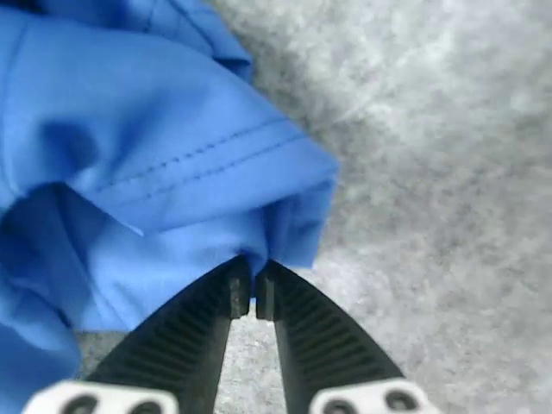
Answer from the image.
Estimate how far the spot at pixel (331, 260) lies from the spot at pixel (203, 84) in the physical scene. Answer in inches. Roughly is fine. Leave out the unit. 3
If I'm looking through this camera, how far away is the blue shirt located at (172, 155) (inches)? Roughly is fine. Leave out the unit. 4
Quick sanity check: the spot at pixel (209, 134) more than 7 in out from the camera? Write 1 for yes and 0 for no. 0
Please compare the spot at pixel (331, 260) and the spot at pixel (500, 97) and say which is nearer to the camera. spot at pixel (500, 97)
